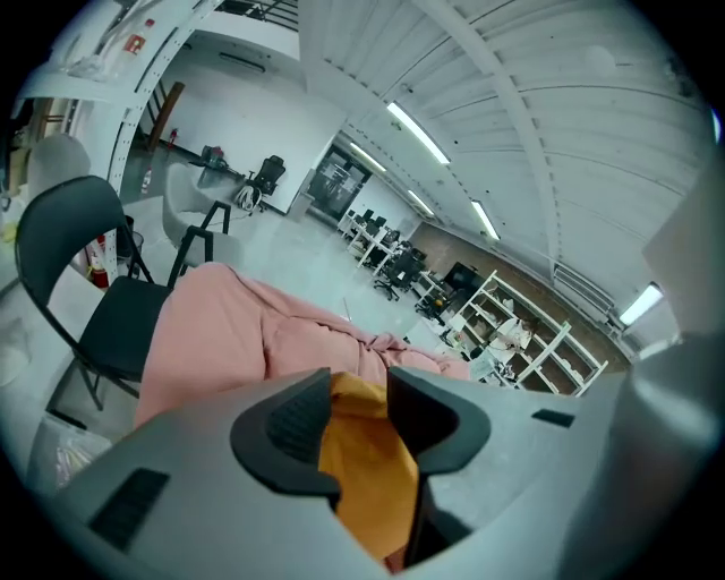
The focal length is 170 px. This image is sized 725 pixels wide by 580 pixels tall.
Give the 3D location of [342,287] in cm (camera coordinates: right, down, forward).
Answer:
(-26.7, 0.7, 260.0)

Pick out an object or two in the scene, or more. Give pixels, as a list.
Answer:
- cushion (369, 463)

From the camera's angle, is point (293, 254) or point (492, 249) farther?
point (492, 249)

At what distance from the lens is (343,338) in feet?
0.780

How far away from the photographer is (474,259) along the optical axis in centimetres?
418.5

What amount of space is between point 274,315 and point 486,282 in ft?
14.913

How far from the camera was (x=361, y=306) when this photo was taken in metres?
2.467

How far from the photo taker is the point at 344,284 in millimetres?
2721

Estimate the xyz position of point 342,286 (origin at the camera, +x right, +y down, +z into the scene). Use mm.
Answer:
(-269, -10, 2619)

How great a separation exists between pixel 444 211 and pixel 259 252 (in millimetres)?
5379

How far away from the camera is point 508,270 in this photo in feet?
11.339

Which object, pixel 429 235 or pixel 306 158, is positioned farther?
pixel 429 235

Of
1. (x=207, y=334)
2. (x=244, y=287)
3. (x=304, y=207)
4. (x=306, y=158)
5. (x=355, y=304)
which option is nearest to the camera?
(x=207, y=334)

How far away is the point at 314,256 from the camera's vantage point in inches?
113.55

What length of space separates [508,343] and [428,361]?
7.711 feet

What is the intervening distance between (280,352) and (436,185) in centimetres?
492.4

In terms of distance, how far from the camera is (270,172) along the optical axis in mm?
2785

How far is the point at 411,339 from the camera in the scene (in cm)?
226.1
